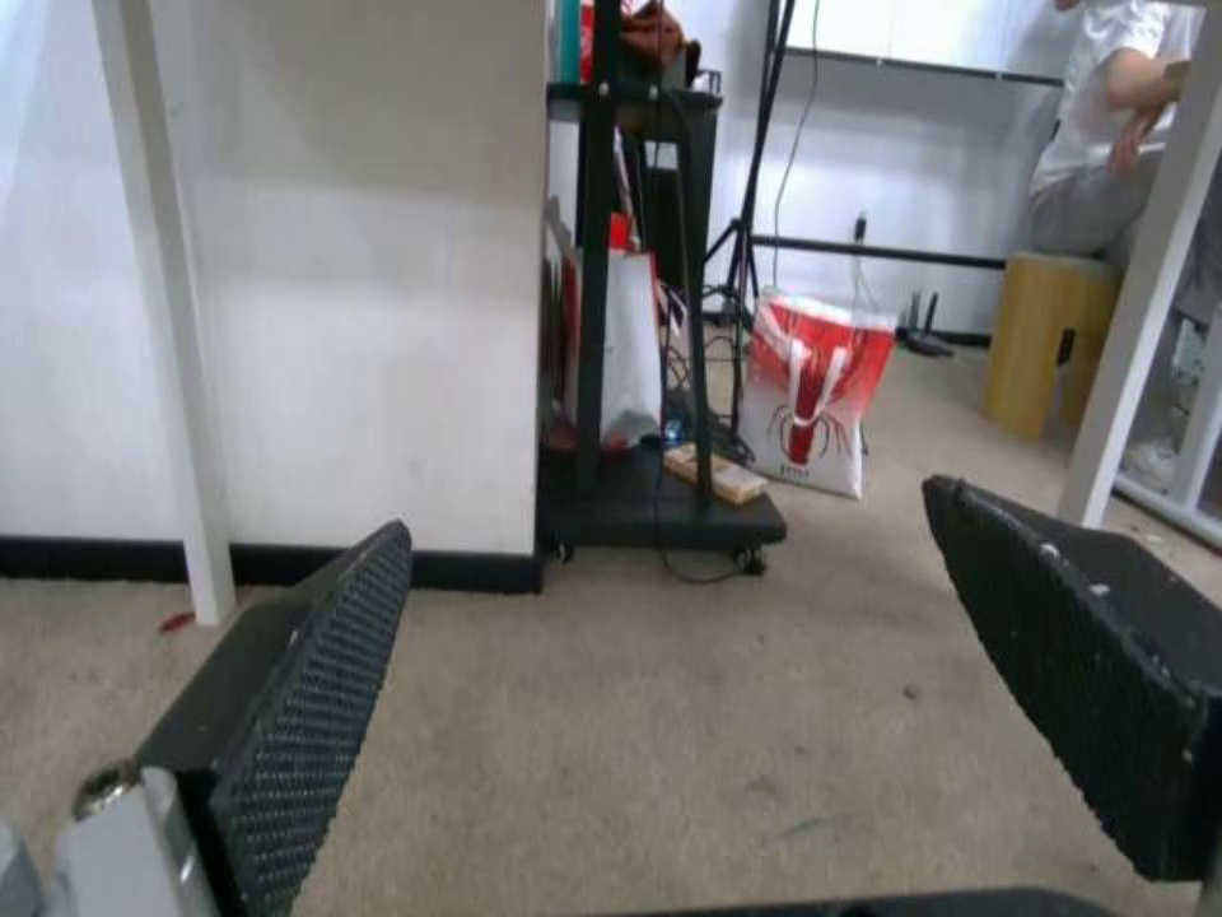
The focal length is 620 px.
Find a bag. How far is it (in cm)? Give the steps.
Position in the image: (821, 354)
Edges: (748, 380), (868, 405)
Size in pixels = √((868 - 748)² + (405 - 380)²) = 123 px
Real size ≈ 25.4 cm
Depth = focal length · real size / size in pixels = 620 · 25.4 / 123 = 128.0 cm
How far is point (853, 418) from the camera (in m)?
1.31
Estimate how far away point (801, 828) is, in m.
0.63
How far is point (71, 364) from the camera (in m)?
0.81
